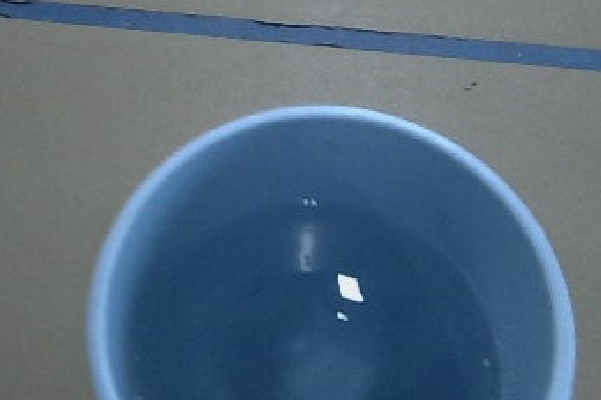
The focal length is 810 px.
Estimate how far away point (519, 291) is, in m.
0.144
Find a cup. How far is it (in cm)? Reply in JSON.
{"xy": [333, 332], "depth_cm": 20.5}
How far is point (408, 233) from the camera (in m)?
0.169
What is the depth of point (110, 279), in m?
0.136
